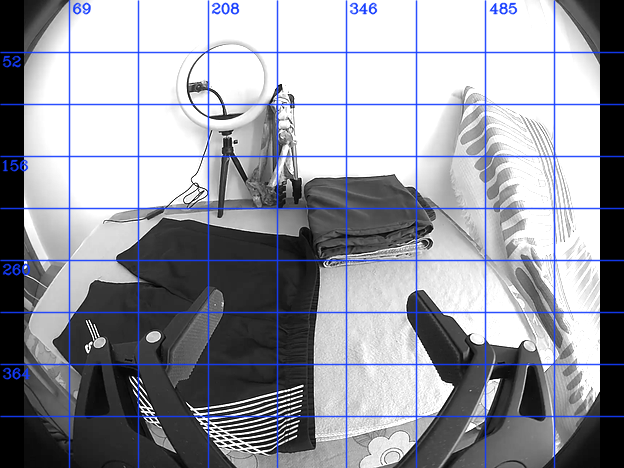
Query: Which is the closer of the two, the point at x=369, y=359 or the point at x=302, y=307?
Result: That's the point at x=369, y=359.
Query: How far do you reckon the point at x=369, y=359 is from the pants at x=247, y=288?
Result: My estimate is 0.212 m.
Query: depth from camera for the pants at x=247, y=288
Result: About 0.336 m.
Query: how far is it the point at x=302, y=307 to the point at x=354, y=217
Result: I get 0.213 m.
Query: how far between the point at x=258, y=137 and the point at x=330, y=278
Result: It's about 0.426 m.
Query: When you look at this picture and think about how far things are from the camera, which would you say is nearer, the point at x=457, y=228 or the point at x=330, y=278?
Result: I'd say the point at x=330, y=278.
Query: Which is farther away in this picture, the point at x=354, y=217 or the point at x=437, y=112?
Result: The point at x=437, y=112 is further.
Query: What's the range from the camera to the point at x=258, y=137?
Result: Maybe 0.567 m.
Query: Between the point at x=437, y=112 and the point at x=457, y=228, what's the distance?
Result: They're about 0.362 m apart.
